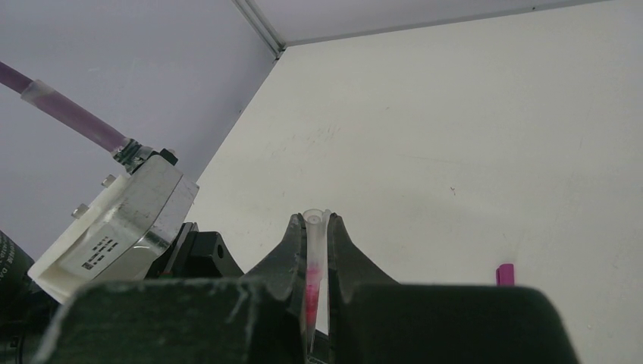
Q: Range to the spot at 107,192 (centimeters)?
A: Looks like 11.9 cm.
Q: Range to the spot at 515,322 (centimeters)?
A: Looks like 3.2 cm.
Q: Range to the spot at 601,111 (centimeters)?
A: Looks like 32.9 cm.
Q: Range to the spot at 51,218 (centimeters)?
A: Looks like 57.1 cm.
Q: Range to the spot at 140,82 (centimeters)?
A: Looks like 62.9 cm.
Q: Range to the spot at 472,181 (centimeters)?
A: Looks like 35.9 cm.
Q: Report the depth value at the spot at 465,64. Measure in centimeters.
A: Depth: 45.6 cm.
